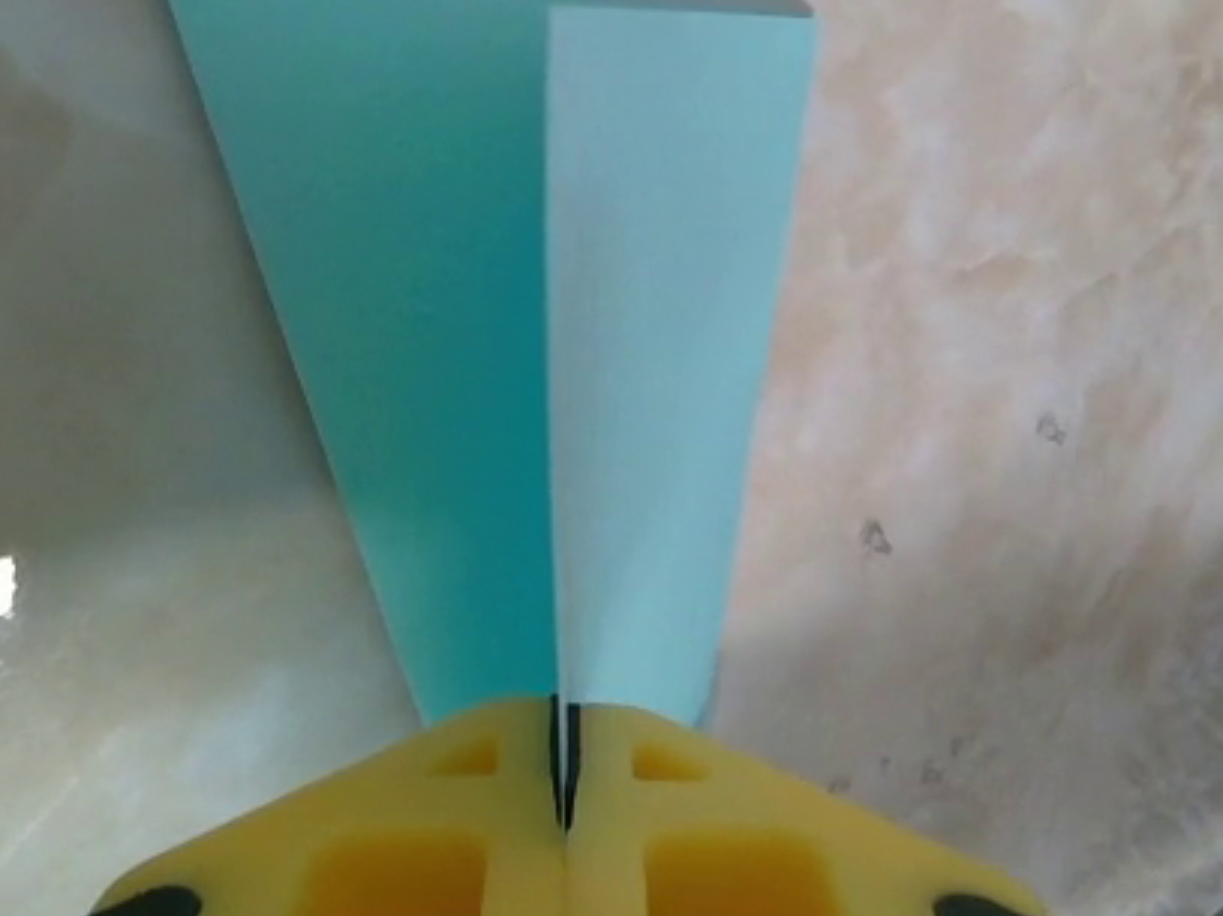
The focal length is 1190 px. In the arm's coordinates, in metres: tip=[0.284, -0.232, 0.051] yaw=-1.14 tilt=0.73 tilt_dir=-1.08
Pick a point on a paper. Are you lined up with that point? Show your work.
Paper: at (512, 196)
Where the gripper would land if lowered straight down: (317, 558)
Gap right in the picture ≈ 0.016 m
Gap up in the picture ≈ 0.037 m
Picture right, in the arm's axes = (cos(yaw), sin(yaw)) = (cos(-1.14), sin(-1.14)) = (0.418, -0.909)
Picture up, in the arm's axes = (-sin(yaw), cos(yaw)) = (0.909, 0.418)
Move = gap right × picture right + gap up × picture up = 0.016 × (0.418, -0.909) + 0.037 × (0.909, 0.418) = (0.040, 0.001) m
Goal = tip + move = (0.284, -0.232) + (0.040, 0.001) = (0.324, -0.231) m
Length of the move = √(0.040² + 0.001²) = 0.040 m
Lined up (within 0.02 m)? 0.040 ≥ 0.02, so no
